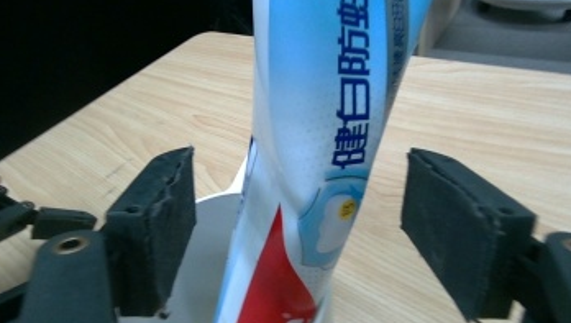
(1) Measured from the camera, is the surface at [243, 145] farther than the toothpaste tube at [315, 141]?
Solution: Yep
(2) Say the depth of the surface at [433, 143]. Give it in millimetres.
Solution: 292 mm
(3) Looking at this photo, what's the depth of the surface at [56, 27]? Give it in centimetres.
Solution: 113.9 cm
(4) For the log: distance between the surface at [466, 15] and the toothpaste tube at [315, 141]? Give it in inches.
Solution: 75.8 in
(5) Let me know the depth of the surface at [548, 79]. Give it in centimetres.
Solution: 32.6 cm
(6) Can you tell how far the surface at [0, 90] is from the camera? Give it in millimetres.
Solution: 1074 mm
